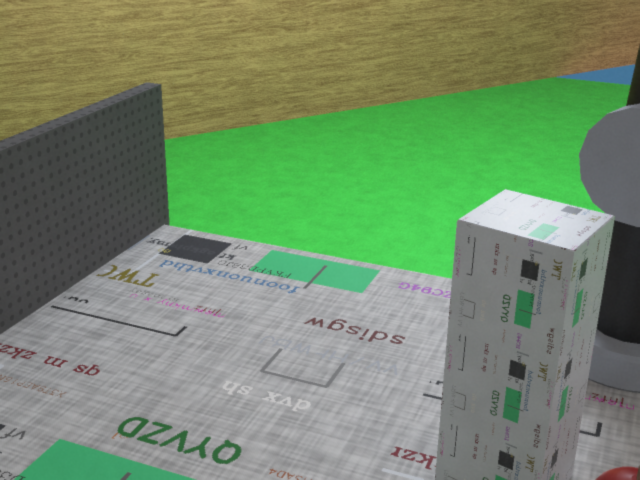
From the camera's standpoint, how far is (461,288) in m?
0.571

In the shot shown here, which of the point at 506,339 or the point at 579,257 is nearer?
the point at 579,257

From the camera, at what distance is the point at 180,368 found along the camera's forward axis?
77.7 cm

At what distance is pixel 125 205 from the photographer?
985 millimetres

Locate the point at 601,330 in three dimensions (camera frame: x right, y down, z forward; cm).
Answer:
(24.8, 8.0, 77.6)

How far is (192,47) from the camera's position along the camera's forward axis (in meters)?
3.627

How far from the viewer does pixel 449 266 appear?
2.621m

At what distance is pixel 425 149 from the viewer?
363.8 centimetres

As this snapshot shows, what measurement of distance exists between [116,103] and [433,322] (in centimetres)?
40.5

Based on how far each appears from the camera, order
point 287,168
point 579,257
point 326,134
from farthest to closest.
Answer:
point 326,134 → point 287,168 → point 579,257

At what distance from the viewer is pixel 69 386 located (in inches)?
29.48

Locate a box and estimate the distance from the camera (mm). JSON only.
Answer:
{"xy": [520, 338], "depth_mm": 557}

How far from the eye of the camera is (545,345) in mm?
547

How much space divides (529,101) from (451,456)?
12.944 feet

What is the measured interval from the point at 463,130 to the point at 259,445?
3347 millimetres

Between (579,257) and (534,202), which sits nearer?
(579,257)

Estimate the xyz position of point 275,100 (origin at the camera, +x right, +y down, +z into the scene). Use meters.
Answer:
(-0.199, -0.624, 3.931)

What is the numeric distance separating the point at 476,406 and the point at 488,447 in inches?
1.21
